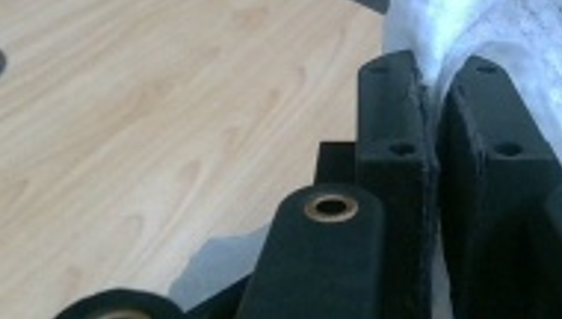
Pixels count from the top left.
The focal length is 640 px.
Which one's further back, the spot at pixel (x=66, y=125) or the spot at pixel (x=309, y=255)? The spot at pixel (x=66, y=125).
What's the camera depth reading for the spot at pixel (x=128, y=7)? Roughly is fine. Approx. 49cm.
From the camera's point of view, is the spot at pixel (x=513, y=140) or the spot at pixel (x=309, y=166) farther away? The spot at pixel (x=309, y=166).
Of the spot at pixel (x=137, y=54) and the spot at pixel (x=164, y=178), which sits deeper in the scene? The spot at pixel (x=137, y=54).
